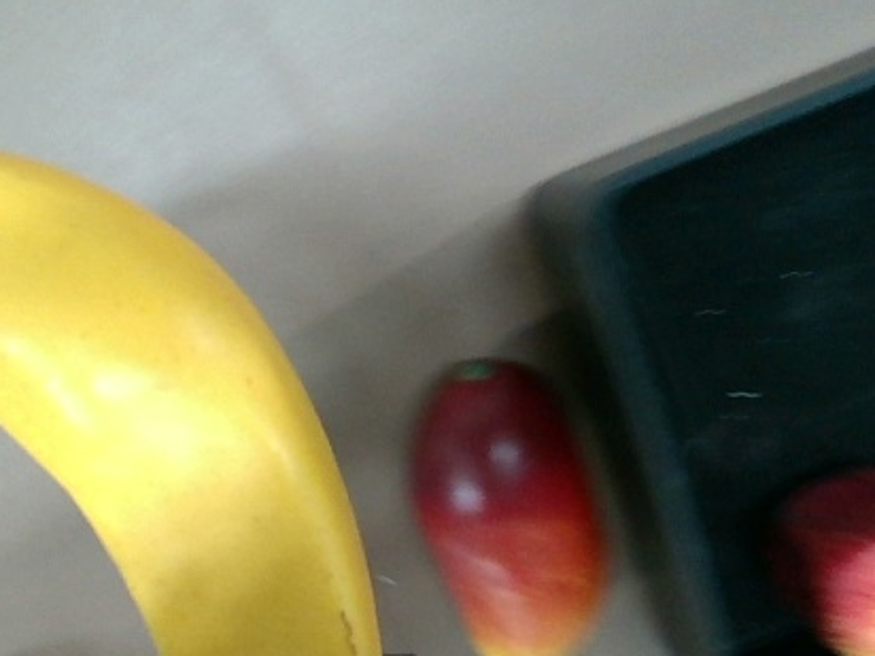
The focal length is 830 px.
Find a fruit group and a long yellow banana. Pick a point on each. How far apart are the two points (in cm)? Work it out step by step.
Fruit group: pixel (502, 489), depth ≈ 26.8 cm
Long yellow banana: pixel (20, 281), depth ≈ 10.7 cm
Difference in the image plane ≈ 10.2 cm
Depth difference = 26.8 − 10.7 = 16.1 cm
Total distance = √(difference in the image plane² + depth difference²) = √(10.2² + 16.1²) = 19.1 cm
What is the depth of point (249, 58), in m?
0.27
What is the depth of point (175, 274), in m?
0.11
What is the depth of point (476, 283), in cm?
30.1
